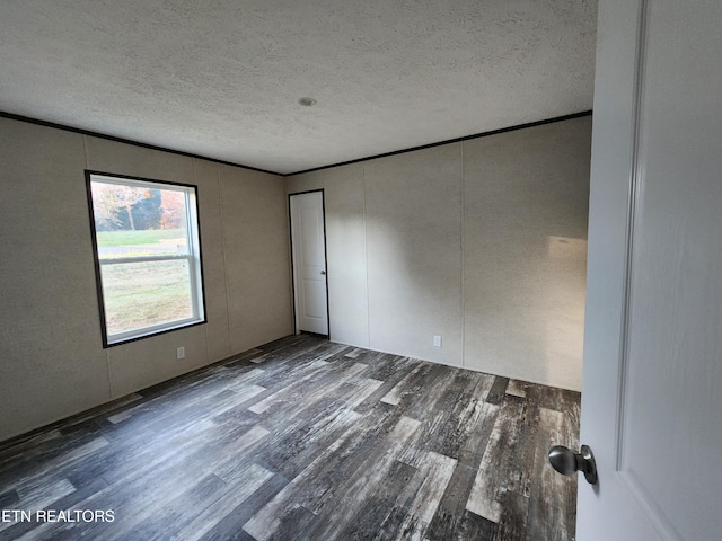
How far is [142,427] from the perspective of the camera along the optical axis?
2381 mm

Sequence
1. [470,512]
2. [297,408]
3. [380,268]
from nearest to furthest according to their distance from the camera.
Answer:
1. [470,512]
2. [297,408]
3. [380,268]

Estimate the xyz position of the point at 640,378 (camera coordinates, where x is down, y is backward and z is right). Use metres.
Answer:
(0.17, -0.48, 0.45)

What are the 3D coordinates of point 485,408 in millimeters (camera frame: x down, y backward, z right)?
(1155, -2496, 1042)

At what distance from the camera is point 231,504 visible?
5.42 feet

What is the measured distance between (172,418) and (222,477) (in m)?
0.96

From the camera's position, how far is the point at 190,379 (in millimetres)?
3193

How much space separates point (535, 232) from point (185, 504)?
3.25m

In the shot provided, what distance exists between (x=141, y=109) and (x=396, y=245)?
2592 mm

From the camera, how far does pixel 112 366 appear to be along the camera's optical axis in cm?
279

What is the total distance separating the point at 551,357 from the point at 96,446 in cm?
376

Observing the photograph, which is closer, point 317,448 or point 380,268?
point 317,448

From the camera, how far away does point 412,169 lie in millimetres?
3344

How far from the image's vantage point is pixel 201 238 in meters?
3.43

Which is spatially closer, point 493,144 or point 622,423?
point 622,423

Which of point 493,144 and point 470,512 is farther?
point 493,144

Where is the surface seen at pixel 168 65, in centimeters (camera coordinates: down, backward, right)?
(-116, -170, -109)

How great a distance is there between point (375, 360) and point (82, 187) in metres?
3.29

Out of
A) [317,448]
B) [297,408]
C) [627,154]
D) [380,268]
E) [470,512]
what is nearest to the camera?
[627,154]

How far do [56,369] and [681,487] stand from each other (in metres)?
3.64

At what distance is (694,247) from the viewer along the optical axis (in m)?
0.35

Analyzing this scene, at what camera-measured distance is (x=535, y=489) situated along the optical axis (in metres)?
1.69

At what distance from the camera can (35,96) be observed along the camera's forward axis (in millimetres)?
1989
